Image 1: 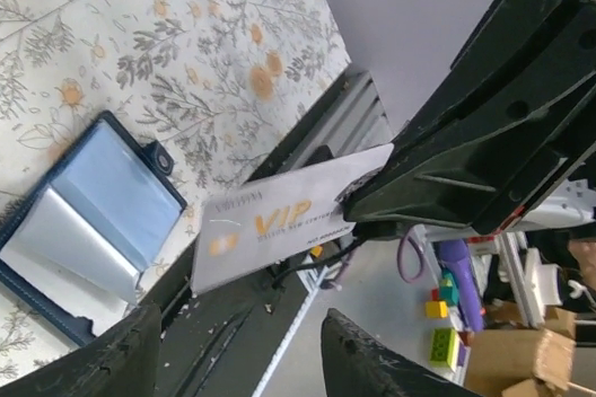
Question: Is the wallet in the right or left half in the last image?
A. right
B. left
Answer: B

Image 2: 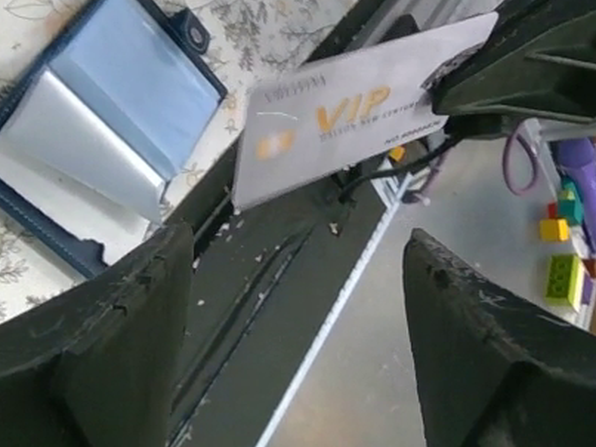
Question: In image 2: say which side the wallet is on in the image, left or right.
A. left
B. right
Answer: A

